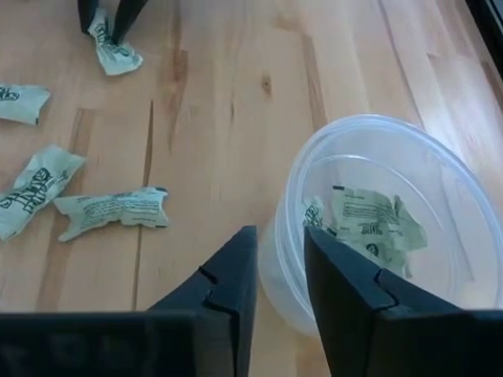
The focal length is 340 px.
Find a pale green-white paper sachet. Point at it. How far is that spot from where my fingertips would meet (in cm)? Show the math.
Where the fingertips would meet: at (289, 244), depth: about 10.9 cm
Pale green-white paper sachet: at (133, 208), depth: about 18.3 cm
Ahead = object depth - fingertip depth = 18.3 - 10.9 = 7.4 cm
Right of the fingertips: about -7.6 cm
Down from the fingertips: about -0.6 cm
Total distance = sqrt(ahead^2 + right^2 + down^2) = sqrt(7.4^2 + (-7.6)^2 + (-0.6)^2) = 10.6 cm
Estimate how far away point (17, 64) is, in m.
0.211
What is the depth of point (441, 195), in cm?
17.7
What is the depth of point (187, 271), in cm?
18.8
